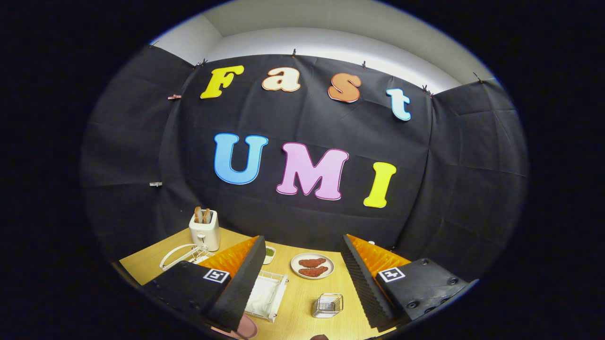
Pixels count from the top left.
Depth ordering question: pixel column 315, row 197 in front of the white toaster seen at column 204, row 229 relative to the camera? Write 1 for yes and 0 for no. 0
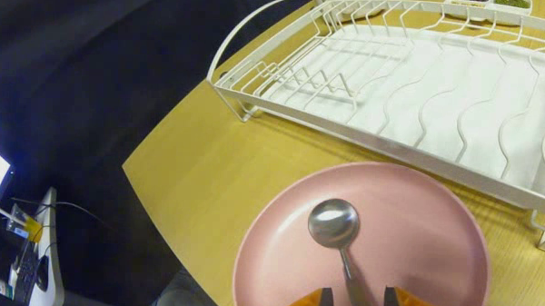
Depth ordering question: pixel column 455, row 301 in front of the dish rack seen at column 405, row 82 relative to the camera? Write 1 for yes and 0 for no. 1
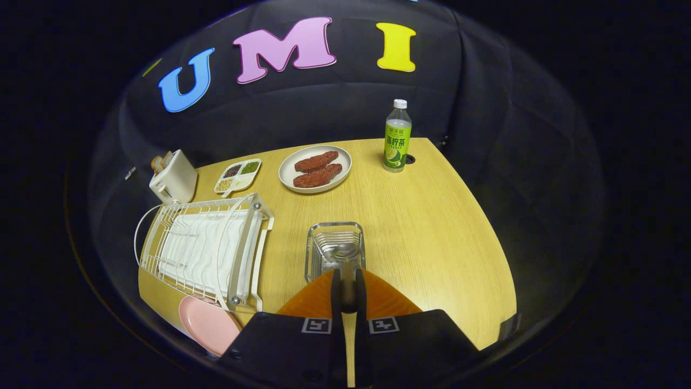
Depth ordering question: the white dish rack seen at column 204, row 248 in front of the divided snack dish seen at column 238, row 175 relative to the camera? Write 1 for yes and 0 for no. 1
